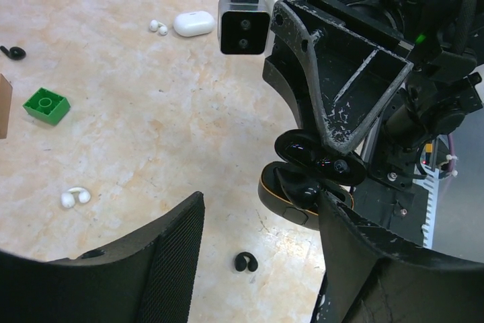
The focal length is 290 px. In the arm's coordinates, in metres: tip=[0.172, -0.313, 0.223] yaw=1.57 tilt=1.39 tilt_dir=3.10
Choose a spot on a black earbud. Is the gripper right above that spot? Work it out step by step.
Black earbud: pixel (241, 265)
Going straight down, the gripper lands at: (222, 268)
Error right in the picture ≈ 0.020 m
Error up in the picture ≈ 0.002 m
Picture right, in the arm's axes = (cos(yaw), sin(yaw)) = (cos(1.57), sin(1.57)) = (0.001, 1.000)
Picture up, in the arm's axes = (-sin(yaw), cos(yaw)) = (-1.000, 0.001)
Move = error right × picture right + error up × picture up = 0.020 × (0.001, 1.000) + 0.002 × (-1.000, 0.001) = (-0.002, 0.020) m
New position = tip + move = (0.172, -0.313) + (-0.002, 0.020) = (0.170, -0.293) m
Distance to move = √((-0.002)² + 0.020²) = 0.02010 m
Lined up (within 0.02 m)? 0.02010 ≥ 0.02, so no
